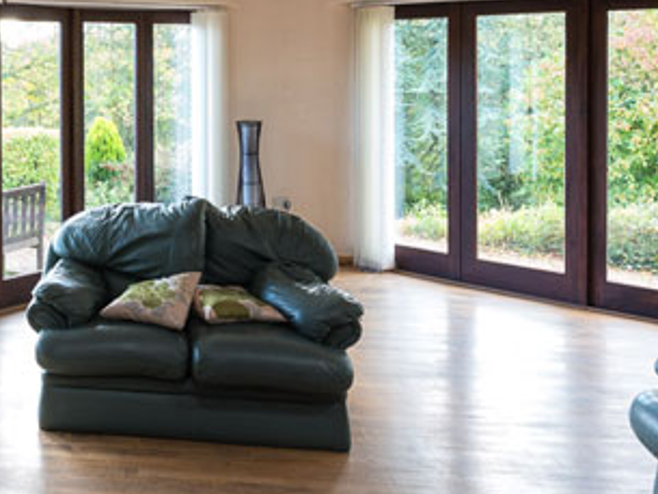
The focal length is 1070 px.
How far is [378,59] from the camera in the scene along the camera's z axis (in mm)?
8605

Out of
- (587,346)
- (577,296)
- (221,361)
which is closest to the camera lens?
(221,361)

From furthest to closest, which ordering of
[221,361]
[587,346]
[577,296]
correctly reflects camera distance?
1. [577,296]
2. [587,346]
3. [221,361]

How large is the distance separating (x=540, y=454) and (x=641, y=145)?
11.2 ft

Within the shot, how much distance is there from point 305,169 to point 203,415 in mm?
4391

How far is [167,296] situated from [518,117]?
4.12 meters

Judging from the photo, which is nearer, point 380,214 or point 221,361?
point 221,361

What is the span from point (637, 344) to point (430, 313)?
1318 millimetres

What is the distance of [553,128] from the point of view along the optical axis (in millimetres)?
7990

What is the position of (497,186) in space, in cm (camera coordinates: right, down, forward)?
(124, -45, 831)

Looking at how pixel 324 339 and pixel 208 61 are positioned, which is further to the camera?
pixel 208 61

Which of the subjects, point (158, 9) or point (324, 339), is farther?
point (158, 9)

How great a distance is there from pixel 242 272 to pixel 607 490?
197cm

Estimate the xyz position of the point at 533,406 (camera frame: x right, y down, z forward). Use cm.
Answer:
(99, 79, 547)

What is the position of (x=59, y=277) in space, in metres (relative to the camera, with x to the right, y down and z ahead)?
(-1.26, 0.14, 4.89)

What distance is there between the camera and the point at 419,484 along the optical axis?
172 inches

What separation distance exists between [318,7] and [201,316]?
4.41m

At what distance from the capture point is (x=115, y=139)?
7774mm

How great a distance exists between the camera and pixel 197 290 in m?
5.04

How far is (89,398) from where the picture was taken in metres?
4.67

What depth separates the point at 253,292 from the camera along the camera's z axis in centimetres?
516

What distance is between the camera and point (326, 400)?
466 cm

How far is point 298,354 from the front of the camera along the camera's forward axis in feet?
15.0
